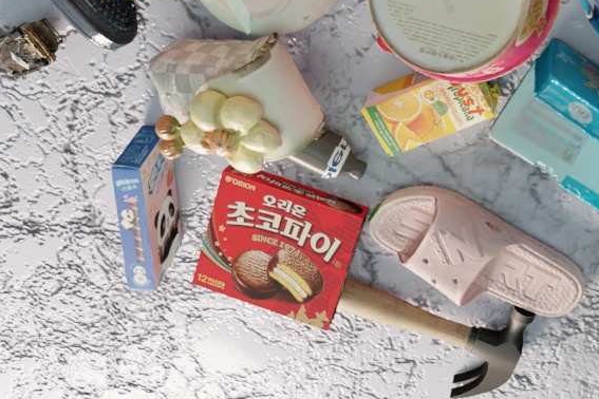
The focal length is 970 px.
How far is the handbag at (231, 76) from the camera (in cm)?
90.4
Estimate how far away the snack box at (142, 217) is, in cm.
101.3
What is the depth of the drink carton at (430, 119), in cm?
93.4
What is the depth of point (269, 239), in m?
1.00
